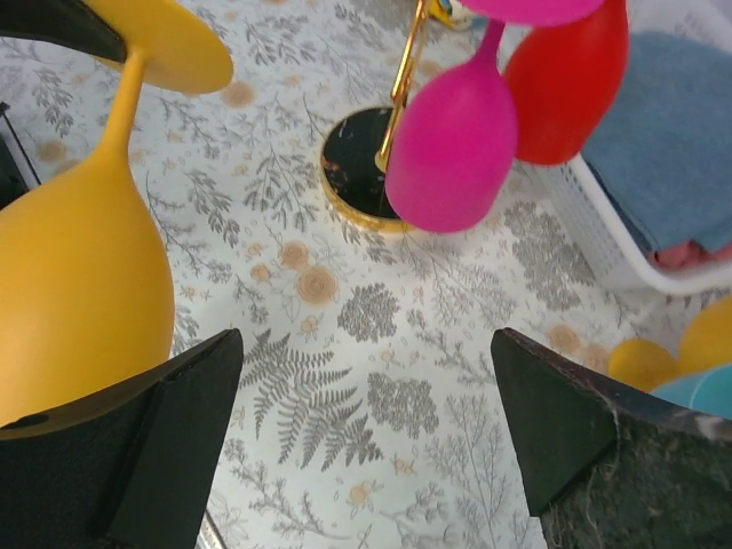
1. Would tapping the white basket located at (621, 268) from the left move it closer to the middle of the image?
no
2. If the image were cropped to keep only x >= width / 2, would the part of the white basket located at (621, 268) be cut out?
no
